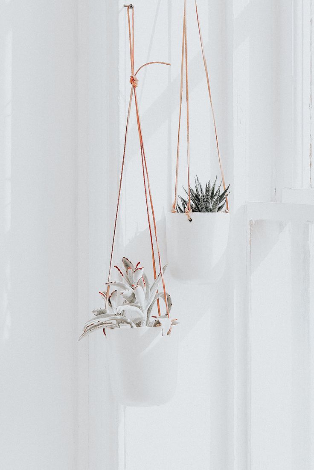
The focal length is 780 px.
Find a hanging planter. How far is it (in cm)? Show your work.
Pixel: (135, 303)
Edge pixels: (130, 4), (141, 405)
Span in the image = √((141 - 130)² + (405 - 4)²) = 401 px
Physical span ≈ 65.5 cm
Distance from the camera = focal length × physical span / span in the image = 780 × 65.5 / 401 = 127.4 cm
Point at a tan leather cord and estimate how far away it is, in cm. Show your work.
Pixel: (146, 172)
Edge pixels: (129, 5), (169, 331)
Span in the image = √((169 - 129)² + (331 - 5)²) = 328 px
Physical span ≈ 57.9 cm
Distance from the camera = focal length × physical span / span in the image = 780 × 57.9 / 328 = 137.7 cm
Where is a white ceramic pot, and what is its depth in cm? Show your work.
Pixel: (143, 365)
Edge pixels: (141, 328), (145, 406)
Span in the image = √((145 - 141)² + (406 - 328)²) = 78 px
Physical span ≈ 12.7 cm
Distance from the camera = focal length × physical span / span in the image = 780 × 12.7 / 78 = 127.0 cm
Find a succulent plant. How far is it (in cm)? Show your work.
Pixel: (128, 301)
Edge pixels: (78, 338), (166, 267)
Span in the image = √((166 - 78)² + (338 - 267)²) = 113 px
Physical span ≈ 18.7 cm
Distance from the camera = focal length × physical span / span in the image = 780 × 18.7 / 113 = 129.1 cm
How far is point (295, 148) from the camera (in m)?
1.467
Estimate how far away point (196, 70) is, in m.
1.431
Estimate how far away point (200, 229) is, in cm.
132.9
